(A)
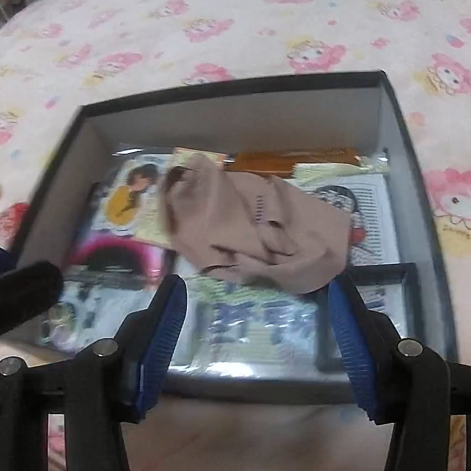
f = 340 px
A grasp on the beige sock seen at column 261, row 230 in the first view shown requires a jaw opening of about 8.5 centimeters.
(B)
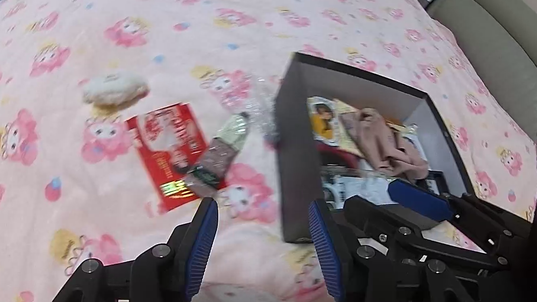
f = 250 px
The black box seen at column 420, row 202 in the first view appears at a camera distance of 19.0 centimeters.
